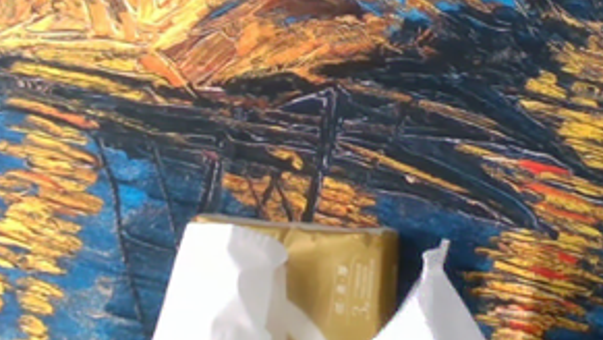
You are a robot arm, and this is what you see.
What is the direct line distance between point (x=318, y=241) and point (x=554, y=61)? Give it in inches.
Just about 5.6 in.
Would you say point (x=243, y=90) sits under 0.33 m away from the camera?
No
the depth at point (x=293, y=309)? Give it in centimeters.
Around 39.3 cm.
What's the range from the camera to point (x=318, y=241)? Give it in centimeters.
Depth: 40.2 cm.
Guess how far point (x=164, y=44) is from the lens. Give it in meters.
0.478 m or so.
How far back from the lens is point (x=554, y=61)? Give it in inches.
Its depth is about 17.0 in.
